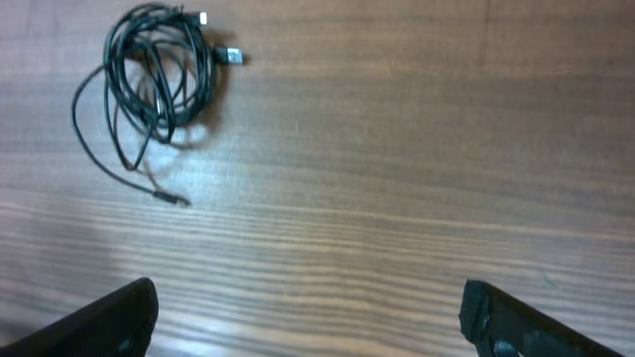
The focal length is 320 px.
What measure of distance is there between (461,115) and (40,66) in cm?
43.8

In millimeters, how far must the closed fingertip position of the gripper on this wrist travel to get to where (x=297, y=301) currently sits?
191

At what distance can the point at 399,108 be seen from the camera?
0.888 ft

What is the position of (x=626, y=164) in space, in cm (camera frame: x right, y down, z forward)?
(22.9, -1.0, 23.4)

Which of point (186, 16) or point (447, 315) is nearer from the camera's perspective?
point (447, 315)

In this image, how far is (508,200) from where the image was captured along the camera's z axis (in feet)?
0.812

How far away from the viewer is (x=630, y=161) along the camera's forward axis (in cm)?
23.4

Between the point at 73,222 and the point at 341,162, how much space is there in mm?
277

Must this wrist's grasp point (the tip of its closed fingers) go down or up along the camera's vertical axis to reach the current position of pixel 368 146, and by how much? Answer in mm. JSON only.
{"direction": "up", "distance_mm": 61}

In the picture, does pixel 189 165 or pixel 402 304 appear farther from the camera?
pixel 189 165

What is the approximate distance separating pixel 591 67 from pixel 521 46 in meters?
0.053

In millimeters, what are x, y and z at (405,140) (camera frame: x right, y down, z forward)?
(75, -31, 267)

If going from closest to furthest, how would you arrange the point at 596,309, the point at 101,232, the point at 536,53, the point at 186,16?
the point at 596,309
the point at 536,53
the point at 186,16
the point at 101,232

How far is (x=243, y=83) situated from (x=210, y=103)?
0.121 feet

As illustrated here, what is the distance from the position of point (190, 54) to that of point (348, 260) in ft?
0.812

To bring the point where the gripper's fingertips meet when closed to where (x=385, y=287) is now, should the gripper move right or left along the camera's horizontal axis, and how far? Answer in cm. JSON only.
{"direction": "right", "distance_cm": 5.8}

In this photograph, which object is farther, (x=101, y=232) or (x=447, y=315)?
(x=101, y=232)

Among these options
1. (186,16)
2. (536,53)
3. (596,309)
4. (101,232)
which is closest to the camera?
(596,309)

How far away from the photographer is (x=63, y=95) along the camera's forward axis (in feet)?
1.118

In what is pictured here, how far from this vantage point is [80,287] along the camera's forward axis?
31.4 cm

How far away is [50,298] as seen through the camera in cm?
32.0

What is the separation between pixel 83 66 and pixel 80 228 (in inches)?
6.73

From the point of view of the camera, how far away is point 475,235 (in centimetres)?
25.0

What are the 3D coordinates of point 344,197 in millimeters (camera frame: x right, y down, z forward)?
(26, 17, 272)

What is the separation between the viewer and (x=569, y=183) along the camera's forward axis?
0.789 feet

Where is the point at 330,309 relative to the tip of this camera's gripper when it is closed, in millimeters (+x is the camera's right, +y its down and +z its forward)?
(14, 75, 171)

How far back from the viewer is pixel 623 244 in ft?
0.755
